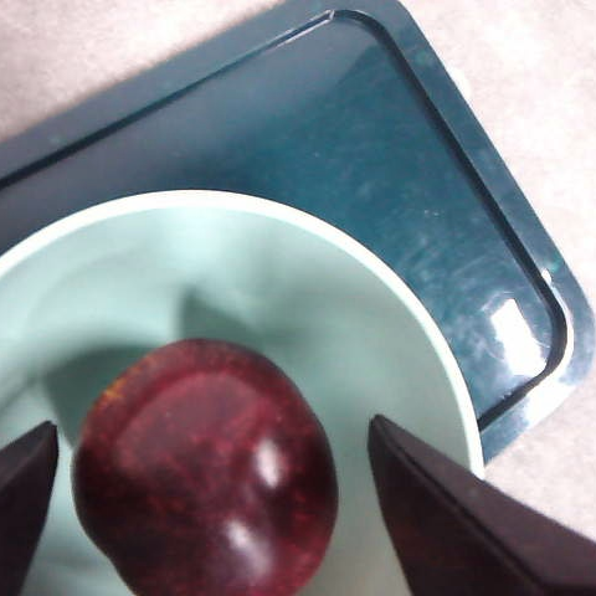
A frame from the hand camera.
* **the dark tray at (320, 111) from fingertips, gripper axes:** 3 cm to the right, 6 cm up, 10 cm forward
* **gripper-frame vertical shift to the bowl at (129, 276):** 3 cm up
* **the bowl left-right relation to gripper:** Left
